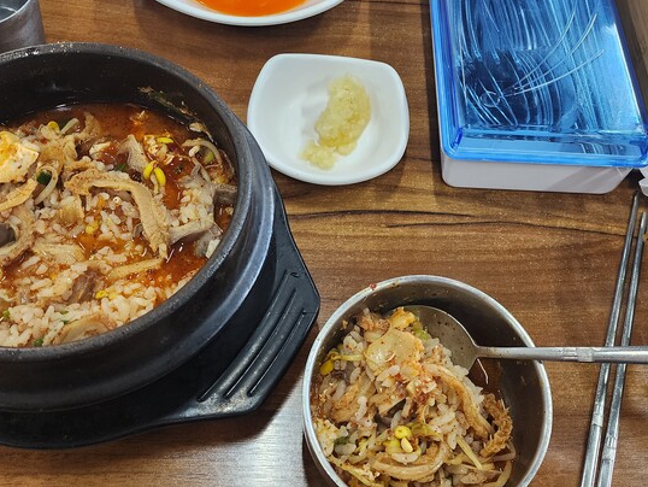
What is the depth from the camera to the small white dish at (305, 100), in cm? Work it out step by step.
Opposite edges: (246, 119), (409, 119)
Actual span parallel to the image plane ≈ 9.4 cm
Apparent span = 409 − 246 = 163 px
Focal length ≈ 720 px
Depth = focal length × actual span / apparent span = 720 × 9.4 / 163 = 41.5 cm
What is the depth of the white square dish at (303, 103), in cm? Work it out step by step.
Opposite edges: (246, 119), (410, 119)
Actual span parallel to the image plane ≈ 9.4 cm
Apparent span = 410 − 246 = 164 px
Depth = focal length × actual span / apparent span = 720 × 9.4 / 164 = 41.3 cm
